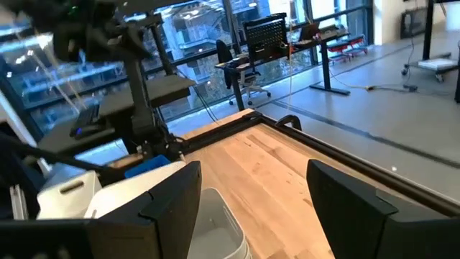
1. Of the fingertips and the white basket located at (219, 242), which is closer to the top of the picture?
the fingertips
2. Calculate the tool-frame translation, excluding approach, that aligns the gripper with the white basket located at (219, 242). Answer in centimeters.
left 3.5 centimeters, down 24.4 centimeters
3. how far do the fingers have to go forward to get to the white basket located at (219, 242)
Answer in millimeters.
190 millimeters
